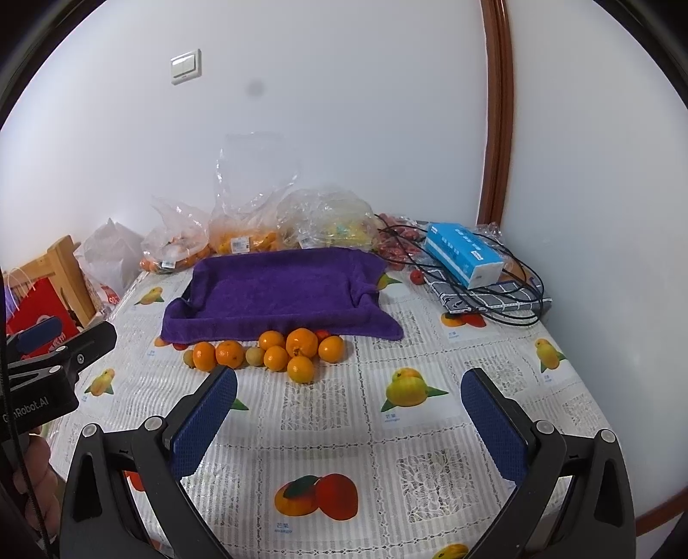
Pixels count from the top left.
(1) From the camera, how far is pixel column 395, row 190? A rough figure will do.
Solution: 652 mm
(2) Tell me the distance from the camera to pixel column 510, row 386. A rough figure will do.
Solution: 290 mm
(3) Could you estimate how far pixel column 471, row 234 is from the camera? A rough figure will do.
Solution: 500 mm
